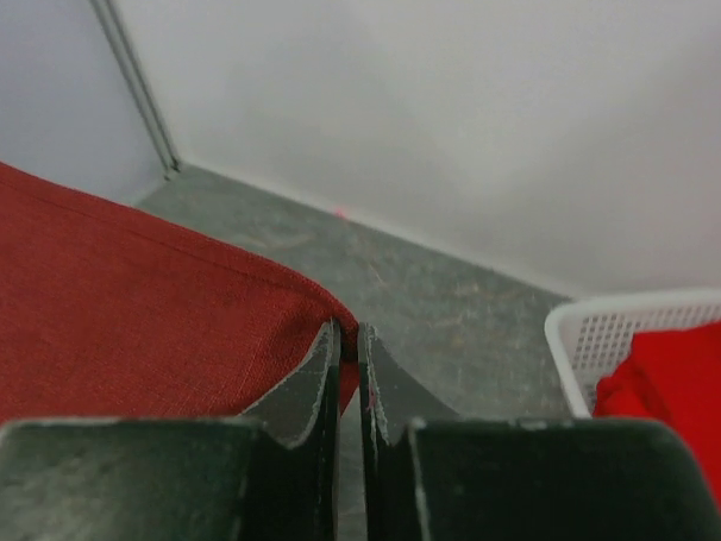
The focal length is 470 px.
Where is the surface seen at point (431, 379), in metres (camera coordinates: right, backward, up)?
(0.087, -0.572, -0.134)

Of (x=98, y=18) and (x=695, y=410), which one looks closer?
(x=695, y=410)

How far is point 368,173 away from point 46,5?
54.3 cm

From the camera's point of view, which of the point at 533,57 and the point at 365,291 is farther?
the point at 365,291

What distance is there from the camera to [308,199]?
32.25 inches

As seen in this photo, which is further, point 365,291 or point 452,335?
point 365,291

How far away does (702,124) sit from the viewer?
1.440 feet

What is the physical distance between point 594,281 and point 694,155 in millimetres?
208

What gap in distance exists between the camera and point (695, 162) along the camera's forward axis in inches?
18.27

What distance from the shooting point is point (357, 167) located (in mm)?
713

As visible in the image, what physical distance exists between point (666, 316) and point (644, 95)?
0.239 meters

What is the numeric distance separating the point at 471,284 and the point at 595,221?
0.183 meters

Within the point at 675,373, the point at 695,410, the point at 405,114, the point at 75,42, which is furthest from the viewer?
the point at 75,42

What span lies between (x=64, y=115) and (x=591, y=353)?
2.852 feet

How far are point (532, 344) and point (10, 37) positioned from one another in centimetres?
84.8

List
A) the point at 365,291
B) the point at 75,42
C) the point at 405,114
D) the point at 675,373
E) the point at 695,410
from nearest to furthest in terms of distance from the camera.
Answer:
the point at 695,410 < the point at 675,373 < the point at 405,114 < the point at 365,291 < the point at 75,42

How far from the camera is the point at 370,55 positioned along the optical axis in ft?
1.890

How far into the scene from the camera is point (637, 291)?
0.599m

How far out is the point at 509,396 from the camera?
1.805 feet

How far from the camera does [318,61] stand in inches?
24.56

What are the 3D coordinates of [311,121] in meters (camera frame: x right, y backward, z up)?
(-0.075, -0.702, 0.225)

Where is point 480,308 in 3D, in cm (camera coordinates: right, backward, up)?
(16.4, -64.0, -5.2)

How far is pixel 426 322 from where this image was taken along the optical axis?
0.630 metres
